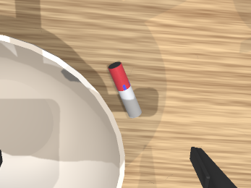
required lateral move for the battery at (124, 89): Right.
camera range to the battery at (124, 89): 20.9 centimetres.
